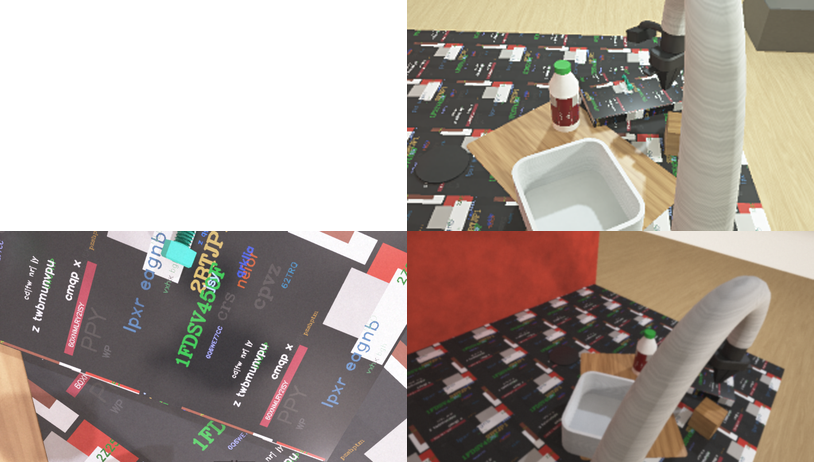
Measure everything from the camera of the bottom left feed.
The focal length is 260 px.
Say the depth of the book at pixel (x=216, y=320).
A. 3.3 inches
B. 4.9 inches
B

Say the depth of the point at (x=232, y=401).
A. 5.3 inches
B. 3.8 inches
A

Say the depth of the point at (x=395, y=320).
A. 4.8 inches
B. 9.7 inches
A

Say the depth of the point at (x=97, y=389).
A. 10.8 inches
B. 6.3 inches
B

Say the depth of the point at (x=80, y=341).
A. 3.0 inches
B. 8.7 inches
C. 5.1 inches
C

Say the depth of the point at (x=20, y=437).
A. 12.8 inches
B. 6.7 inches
B

